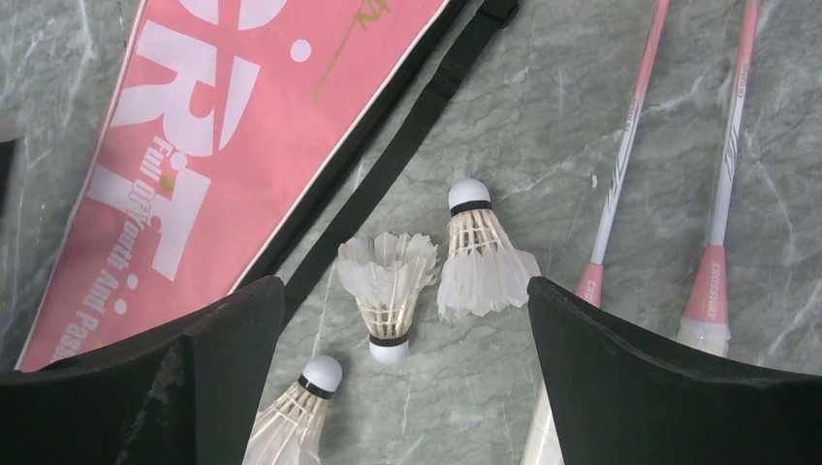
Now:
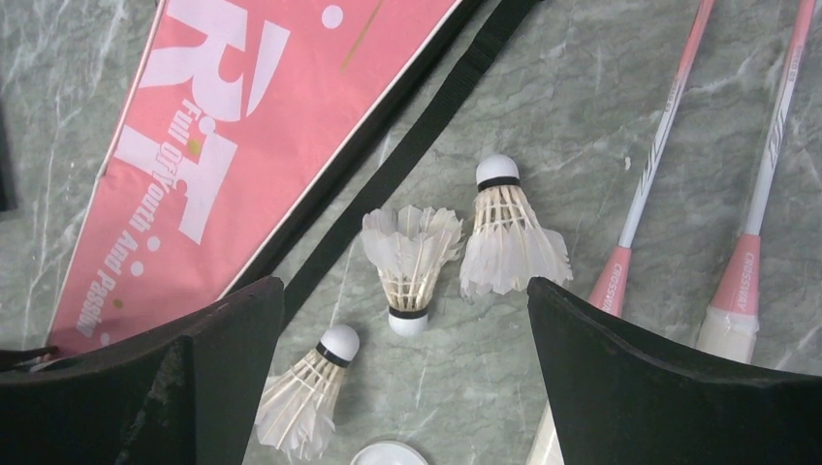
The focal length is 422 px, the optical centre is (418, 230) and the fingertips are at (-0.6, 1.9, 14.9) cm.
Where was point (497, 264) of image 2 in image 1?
[472, 288]
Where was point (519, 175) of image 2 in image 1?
[490, 198]
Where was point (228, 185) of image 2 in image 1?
[202, 220]
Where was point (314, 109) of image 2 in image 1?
[286, 141]
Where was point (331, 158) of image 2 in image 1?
[306, 188]
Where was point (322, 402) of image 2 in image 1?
[306, 436]
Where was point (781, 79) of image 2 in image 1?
[732, 96]
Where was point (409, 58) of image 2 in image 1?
[378, 88]
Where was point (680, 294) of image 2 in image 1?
[654, 306]
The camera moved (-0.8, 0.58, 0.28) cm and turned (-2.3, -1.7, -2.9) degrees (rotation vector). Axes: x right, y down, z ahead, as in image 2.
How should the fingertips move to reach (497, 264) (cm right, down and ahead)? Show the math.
In image 1: (472, 288)
Lens distortion: small
With the camera's turn undone = (472, 288) rotated by (2.3, 1.7, 2.9) degrees = (482, 274)
Shift in x = 482 - 497 = -15 px
Pixels from centre = 482 - 418 = 64 px
Depth = (focal length * move right - pixels from centre * move ahead) / shift = (422 * (-0.8) - 64 * 0.28) / (-15) = (-337.6 - 17.92) / (-15) = -355.52 / (-15) = 23.7 cm
Right of the camera = (x - centre x) * depth / focal length = (497 - 418) * 23.7 / 422 = 4.4 cm
Down from the camera = (y - centre y) * depth / focal length = (264 - 230) * 23.7 / 422 = 1.9 cm
Offset = (right, down, depth) - fingertips = (4.4, 1.9, 23.7) - (-0.6, 1.9, 14.9) = (5.0, 0.0, 8.8) cm
Would closing now pinch that exact spot? no
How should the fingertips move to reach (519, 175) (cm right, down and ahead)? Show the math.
In image 1: (490, 198)
Lens distortion: small
With the camera's turn undone = (490, 198) rotated by (2.3, 1.7, 2.9) degrees = (505, 185)
Shift in x = 505 - 519 = -14 px
Pixels from centre = 505 - 418 = 87 px
Depth = (focal length * move right - pixels from centre * move ahead) / shift = (422 * (-0.8) - 87 * 0.28) / (-14) = (-337.6 - 24.36) / (-14) = -361.96 / (-14) = 25.9 cm
Right of the camera = (x - centre x) * depth / focal length = (519 - 418) * 25.9 / 422 = 6.2 cm
Down from the camera = (y - centre y) * depth / focal length = (175 - 230) * 25.9 / 422 = -3.4 cm
Offset = (right, down, depth) - fingertips = (6.2, -3.4, 25.9) - (-0.6, 1.9, 14.9) = (6.8, -5.3, 11.0) cm
Would closing now pinch that exact spot? no
